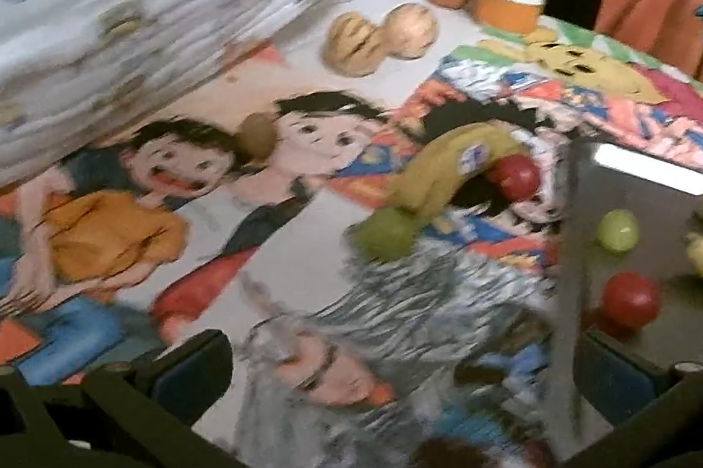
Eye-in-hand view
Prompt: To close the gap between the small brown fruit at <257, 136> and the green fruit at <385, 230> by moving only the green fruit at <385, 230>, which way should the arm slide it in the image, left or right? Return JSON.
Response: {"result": "left"}

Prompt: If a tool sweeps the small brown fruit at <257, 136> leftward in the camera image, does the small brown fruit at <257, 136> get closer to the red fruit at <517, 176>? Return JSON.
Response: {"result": "no"}

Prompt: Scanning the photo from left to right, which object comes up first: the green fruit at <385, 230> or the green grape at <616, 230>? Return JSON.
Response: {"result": "the green fruit"}

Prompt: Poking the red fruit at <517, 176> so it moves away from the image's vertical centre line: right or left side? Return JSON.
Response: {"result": "left"}

